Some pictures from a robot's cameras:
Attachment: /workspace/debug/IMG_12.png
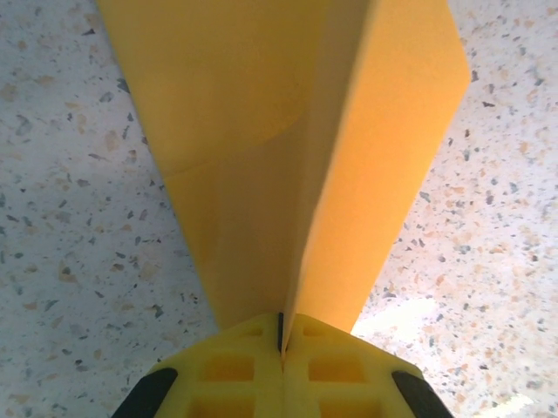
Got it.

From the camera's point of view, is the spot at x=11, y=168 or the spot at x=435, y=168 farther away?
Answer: The spot at x=435, y=168
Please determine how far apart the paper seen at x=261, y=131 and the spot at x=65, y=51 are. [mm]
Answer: ~54 mm
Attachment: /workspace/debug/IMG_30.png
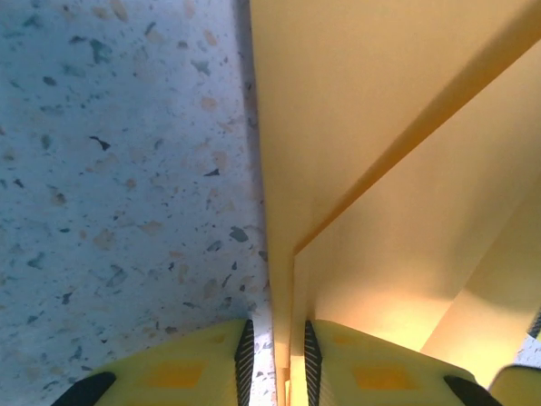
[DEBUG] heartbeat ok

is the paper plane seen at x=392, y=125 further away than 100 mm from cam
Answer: Nope
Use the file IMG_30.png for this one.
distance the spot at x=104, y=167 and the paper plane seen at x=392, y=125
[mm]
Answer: ~60 mm
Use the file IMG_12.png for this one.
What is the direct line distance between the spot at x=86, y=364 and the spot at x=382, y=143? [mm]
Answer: ~103 mm
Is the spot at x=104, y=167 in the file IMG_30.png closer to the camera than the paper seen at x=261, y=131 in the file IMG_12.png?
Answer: Yep
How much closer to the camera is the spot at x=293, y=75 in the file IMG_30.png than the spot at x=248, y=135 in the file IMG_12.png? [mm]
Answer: 26 mm
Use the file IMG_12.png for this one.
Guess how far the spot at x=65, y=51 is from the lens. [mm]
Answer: ~86 mm
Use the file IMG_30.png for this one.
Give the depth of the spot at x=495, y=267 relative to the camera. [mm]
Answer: ~107 mm
